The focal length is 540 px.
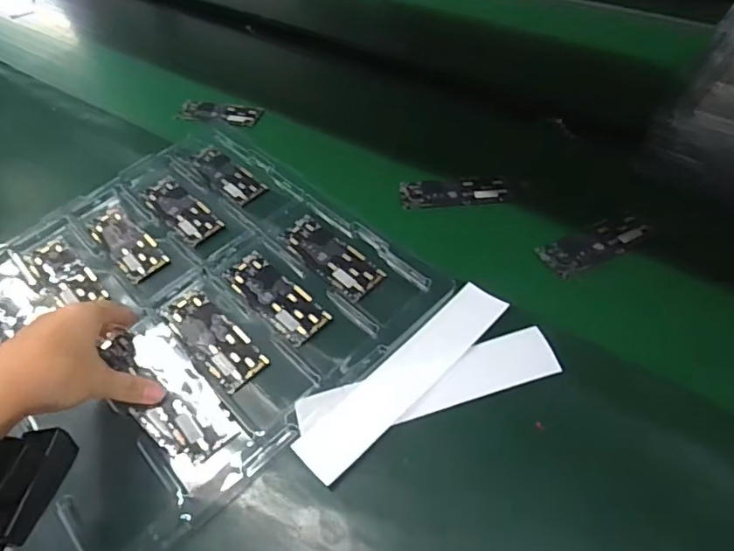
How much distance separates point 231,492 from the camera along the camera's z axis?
16.00 inches

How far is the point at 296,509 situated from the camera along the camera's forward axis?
0.39 metres

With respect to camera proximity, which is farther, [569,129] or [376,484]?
[569,129]

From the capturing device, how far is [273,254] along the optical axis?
0.55 m

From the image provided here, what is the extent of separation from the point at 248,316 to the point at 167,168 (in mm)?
259

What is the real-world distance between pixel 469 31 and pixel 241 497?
42.62 inches

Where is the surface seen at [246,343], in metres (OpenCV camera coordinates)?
(-0.109, 0.062, 0.489)

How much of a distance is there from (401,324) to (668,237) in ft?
3.00

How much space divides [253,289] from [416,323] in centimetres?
16.5

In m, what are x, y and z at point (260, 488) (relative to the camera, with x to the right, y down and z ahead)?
(-0.080, 0.161, 0.406)

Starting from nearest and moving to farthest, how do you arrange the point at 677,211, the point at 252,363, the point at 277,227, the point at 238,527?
the point at 238,527, the point at 252,363, the point at 277,227, the point at 677,211

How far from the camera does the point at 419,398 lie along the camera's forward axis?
0.43 meters

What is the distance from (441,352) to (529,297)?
0.33 m

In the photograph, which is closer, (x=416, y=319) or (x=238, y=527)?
(x=238, y=527)

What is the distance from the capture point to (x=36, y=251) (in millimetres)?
589

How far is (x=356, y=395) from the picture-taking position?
1.454ft

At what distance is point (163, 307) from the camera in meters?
0.52

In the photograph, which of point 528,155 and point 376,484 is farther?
point 528,155

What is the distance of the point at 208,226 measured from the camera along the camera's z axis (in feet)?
1.92

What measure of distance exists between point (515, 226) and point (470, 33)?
583 millimetres

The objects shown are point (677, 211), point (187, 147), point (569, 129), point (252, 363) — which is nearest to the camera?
point (252, 363)

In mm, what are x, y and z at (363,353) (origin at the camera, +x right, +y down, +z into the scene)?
(-3, 68, 463)

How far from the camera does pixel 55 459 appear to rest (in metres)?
0.35
